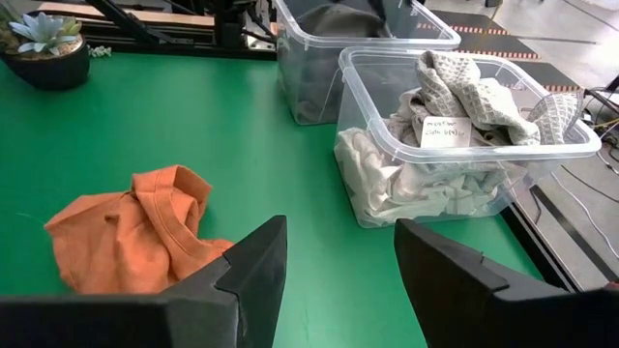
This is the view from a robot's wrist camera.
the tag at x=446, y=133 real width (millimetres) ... 26
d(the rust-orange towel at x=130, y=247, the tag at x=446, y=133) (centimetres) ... 27
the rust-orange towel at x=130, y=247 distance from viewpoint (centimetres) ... 23
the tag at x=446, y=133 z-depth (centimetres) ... 27
